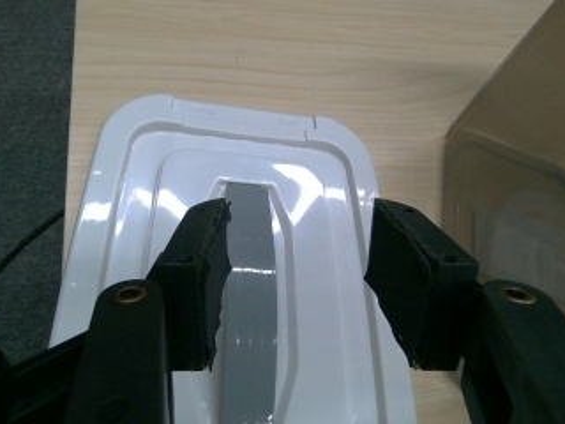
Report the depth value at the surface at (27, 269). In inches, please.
28.3in

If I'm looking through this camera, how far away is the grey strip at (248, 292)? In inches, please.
7.2in

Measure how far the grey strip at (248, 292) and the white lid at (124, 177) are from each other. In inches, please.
3.8in

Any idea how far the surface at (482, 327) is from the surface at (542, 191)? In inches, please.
5.6in

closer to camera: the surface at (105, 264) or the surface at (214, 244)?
the surface at (214, 244)

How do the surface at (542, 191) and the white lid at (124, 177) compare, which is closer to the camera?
the surface at (542, 191)

